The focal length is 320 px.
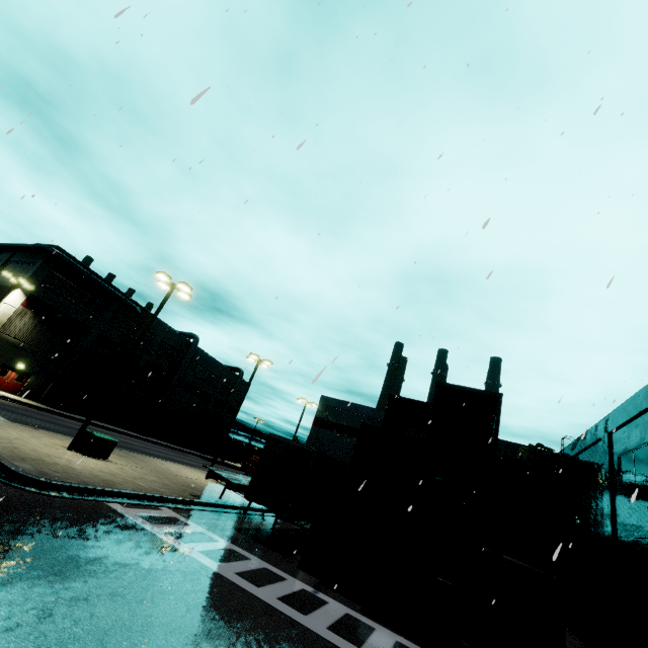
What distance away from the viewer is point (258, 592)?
8164 millimetres

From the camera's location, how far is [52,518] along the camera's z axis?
791 cm

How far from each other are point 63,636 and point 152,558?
12.5ft

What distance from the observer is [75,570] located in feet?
19.9

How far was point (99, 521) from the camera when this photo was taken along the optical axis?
8.85 m

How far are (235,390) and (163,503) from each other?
48567 mm

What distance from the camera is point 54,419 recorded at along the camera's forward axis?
91.2 feet

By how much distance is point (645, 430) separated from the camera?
47.1 ft

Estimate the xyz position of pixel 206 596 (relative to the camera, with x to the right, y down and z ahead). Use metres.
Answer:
(-2.52, 5.84, 6.93)

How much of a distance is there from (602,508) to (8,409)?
38.7 metres

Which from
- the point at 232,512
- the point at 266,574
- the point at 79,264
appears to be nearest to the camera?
the point at 266,574

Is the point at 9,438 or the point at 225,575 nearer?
the point at 225,575

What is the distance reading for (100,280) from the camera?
123 feet

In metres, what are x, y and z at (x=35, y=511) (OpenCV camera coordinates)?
(-7.08, 4.61, 7.96)

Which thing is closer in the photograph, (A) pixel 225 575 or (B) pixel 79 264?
(A) pixel 225 575

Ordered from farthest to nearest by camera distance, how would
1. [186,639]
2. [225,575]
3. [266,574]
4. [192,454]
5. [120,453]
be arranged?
1. [192,454]
2. [120,453]
3. [266,574]
4. [225,575]
5. [186,639]

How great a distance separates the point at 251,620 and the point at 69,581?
3514 millimetres

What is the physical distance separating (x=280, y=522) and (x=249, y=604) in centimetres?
1345

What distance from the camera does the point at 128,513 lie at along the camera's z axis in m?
10.4

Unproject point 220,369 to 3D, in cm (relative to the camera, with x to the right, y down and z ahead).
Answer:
(-1881, 817, 5872)

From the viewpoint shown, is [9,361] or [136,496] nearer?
[136,496]

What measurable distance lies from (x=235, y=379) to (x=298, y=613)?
5748 cm

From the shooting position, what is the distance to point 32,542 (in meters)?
6.48
